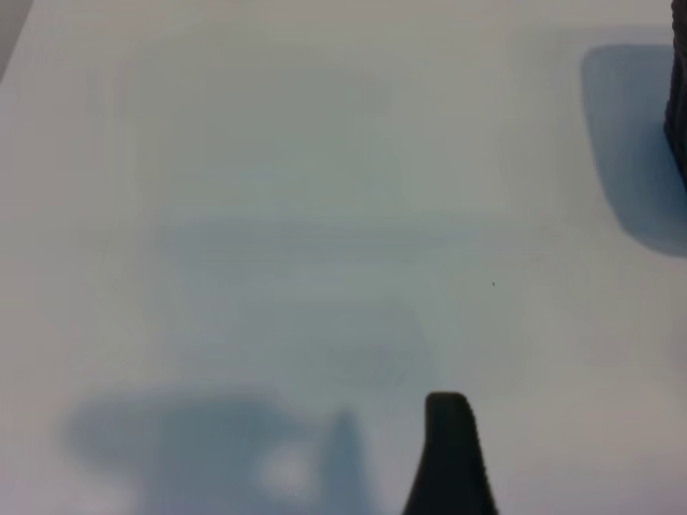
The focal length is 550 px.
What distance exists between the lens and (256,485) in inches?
9.30

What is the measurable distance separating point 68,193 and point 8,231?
0.116ft

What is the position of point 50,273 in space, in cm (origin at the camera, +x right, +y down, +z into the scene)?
(-15.3, 1.5, 28.5)

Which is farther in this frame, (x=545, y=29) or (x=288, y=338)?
(x=545, y=29)

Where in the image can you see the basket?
(678,107)

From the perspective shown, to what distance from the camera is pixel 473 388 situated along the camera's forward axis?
0.259 meters

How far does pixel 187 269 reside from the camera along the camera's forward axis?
0.288m

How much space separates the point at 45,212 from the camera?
11.97 inches

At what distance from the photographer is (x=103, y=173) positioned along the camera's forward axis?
0.319 metres

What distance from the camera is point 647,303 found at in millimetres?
285

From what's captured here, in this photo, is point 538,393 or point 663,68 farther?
point 663,68

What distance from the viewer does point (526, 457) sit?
0.801 feet

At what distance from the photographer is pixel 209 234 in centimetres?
29.9

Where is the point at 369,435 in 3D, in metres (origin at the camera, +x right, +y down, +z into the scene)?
(0.009, 0.085, 0.248)

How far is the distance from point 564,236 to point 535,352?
7.2 centimetres

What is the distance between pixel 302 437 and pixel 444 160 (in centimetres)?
17.6

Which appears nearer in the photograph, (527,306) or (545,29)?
(527,306)

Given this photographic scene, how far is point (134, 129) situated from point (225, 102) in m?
0.057
